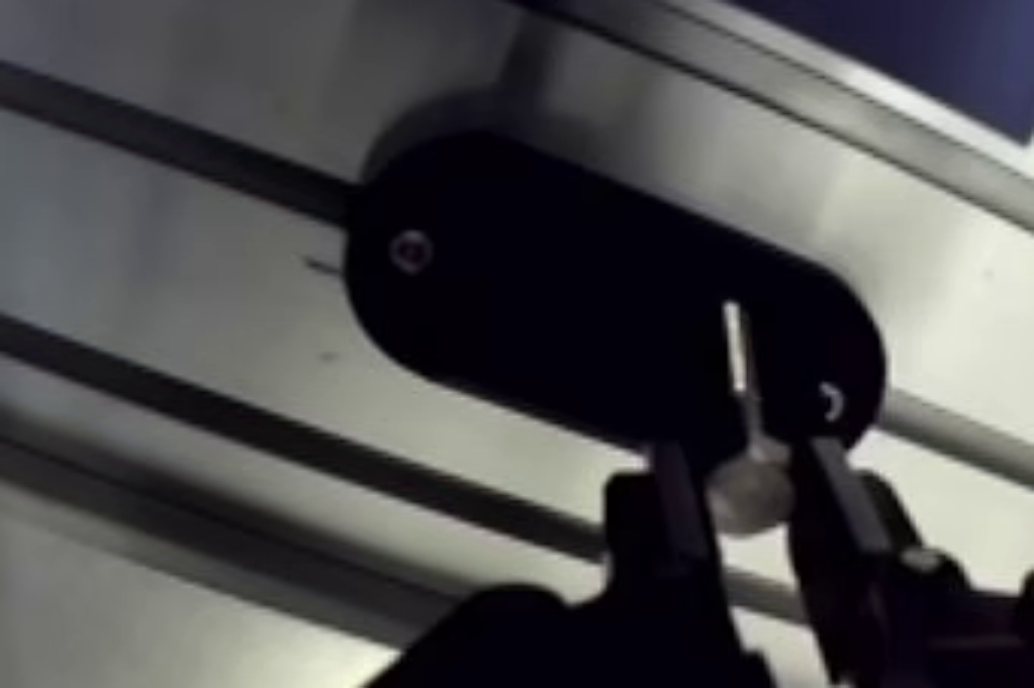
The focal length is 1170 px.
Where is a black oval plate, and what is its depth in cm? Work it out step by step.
Pixel: (535, 292)
Opposite edges: (347, 216), (881, 405)
Span in the image = sqrt((881 - 347)**2 + (405 - 216)**2) = 566 px
Actual span ~ 10.5 cm
Depth = focal length * actual span / span in the image = 1170 * 10.5 / 566 = 21.7 cm
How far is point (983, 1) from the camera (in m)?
0.125
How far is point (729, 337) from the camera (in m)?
0.200
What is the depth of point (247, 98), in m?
0.198
